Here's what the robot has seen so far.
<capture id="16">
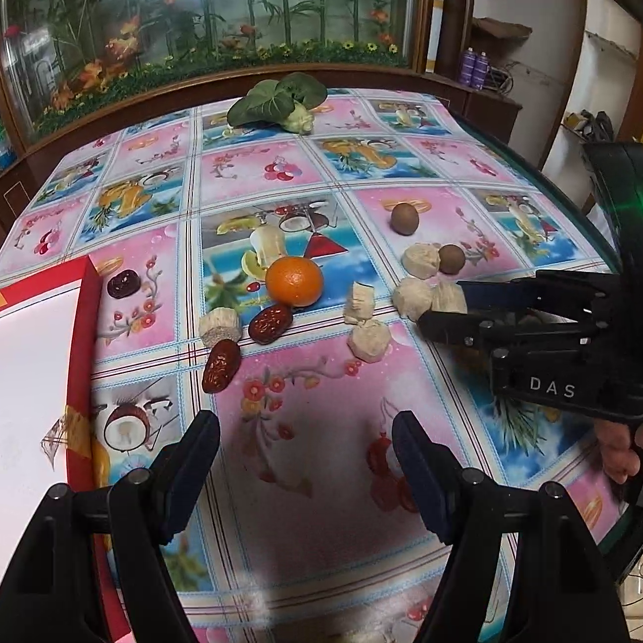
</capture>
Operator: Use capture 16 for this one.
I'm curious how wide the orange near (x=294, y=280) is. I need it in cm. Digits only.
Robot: 3.4
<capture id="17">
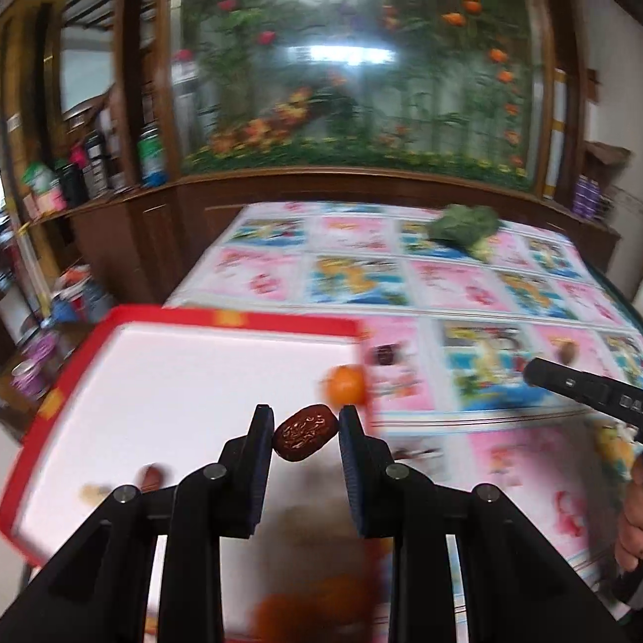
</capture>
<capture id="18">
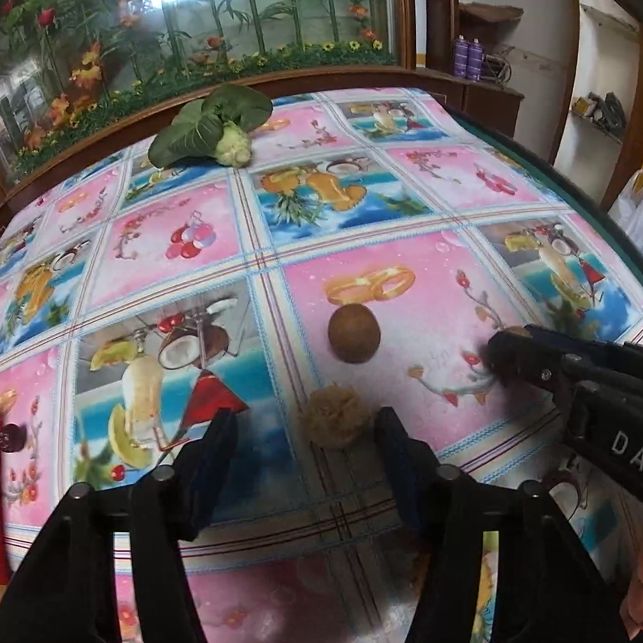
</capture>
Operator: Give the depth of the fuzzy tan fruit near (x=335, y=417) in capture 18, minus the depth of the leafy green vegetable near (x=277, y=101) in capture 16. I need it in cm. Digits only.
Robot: -20.8
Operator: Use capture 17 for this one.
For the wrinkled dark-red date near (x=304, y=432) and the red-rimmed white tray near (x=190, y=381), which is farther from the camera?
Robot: red-rimmed white tray
